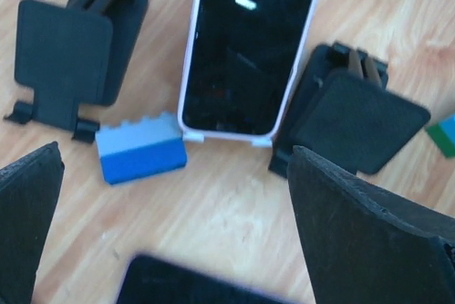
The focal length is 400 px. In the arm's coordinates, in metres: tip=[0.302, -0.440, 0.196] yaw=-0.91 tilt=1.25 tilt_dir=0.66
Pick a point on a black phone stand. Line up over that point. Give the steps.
Black phone stand: pixel (76, 39)
Going straight down, the gripper lands at: (173, 207)
Error right in the picture ≈ -0.069 m
Error up in the picture ≈ 0.104 m
Picture right, in the arm's axes = (cos(yaw), sin(yaw)) = (cos(-0.91), sin(-0.91)) = (0.614, -0.790)
Picture up, in the arm's axes = (-sin(yaw), cos(yaw)) = (0.790, 0.614)
Move = error right × picture right + error up × picture up = -0.069 × (0.614, -0.790) + 0.104 × (0.790, 0.614) = (0.040, 0.118) m
Target = tip + move = (0.302, -0.440) + (0.040, 0.118) = (0.342, -0.322) m
Length of the move = √(0.040² + 0.118²) = 0.125 m
Lined up to begin with (within 0.02 m)? 0.125 ≥ 0.02, so no
